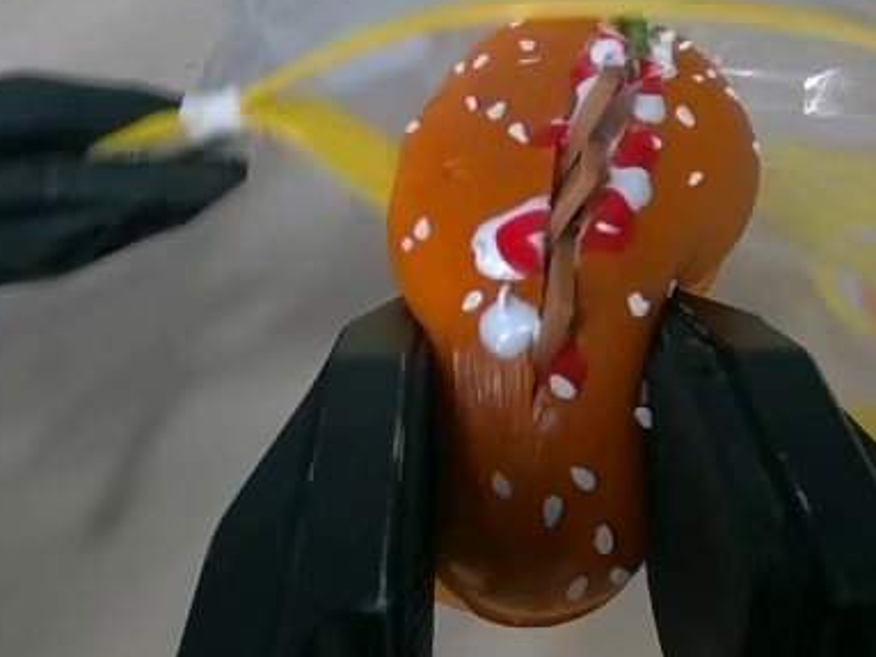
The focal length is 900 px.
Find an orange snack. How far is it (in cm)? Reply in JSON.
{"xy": [579, 177], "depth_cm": 8.0}
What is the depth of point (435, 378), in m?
0.077
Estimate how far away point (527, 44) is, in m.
0.092
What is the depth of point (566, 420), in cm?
7.3
